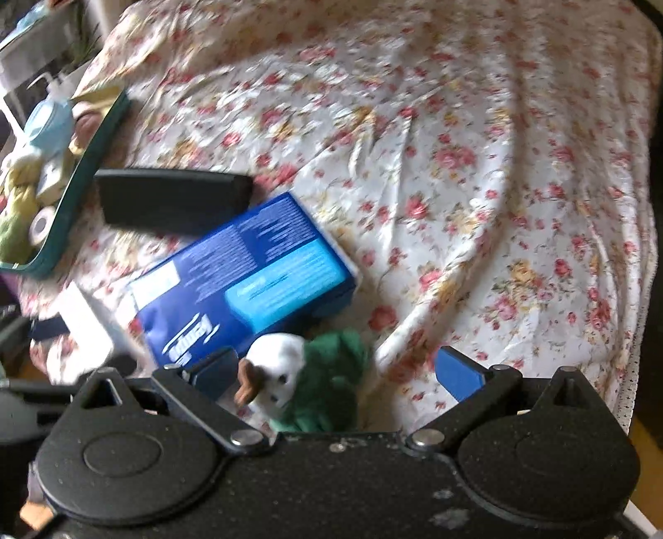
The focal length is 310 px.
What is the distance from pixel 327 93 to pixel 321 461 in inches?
14.94

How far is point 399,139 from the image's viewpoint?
0.306m

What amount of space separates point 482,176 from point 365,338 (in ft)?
0.694

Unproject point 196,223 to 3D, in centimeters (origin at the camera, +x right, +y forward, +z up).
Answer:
(-12.9, 25.5, 4.4)

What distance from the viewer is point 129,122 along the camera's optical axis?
0.314 m

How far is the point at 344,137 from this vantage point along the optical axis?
0.307 meters

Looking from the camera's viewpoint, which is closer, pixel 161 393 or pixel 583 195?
pixel 161 393

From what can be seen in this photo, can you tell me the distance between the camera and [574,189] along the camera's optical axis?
1.008ft

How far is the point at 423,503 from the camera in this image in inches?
1.54

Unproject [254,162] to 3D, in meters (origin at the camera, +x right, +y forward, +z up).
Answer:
(-0.090, 0.303, 0.115)

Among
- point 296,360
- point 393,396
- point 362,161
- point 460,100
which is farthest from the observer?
point 460,100

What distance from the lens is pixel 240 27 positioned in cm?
33.3

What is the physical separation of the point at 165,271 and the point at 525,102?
53.0 cm

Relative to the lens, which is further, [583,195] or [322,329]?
[583,195]

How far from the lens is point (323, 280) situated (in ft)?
0.666

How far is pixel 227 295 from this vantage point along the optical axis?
0.631 ft

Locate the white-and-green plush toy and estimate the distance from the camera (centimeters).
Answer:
(306,377), 16.5 centimeters

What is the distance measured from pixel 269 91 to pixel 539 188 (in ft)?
1.140
